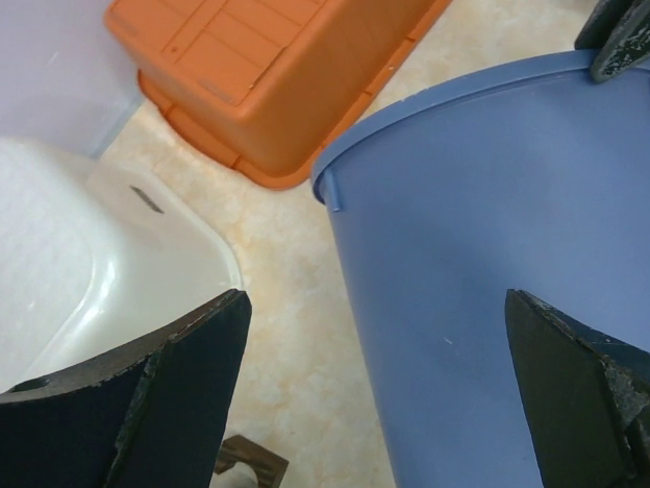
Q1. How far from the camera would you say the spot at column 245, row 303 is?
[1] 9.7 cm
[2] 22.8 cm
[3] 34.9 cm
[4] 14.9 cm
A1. 4

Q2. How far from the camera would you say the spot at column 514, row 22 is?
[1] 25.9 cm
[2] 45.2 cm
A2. 2

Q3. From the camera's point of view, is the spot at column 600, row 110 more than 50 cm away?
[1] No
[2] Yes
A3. 1

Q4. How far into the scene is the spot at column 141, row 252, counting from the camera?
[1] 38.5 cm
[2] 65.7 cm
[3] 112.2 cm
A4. 1

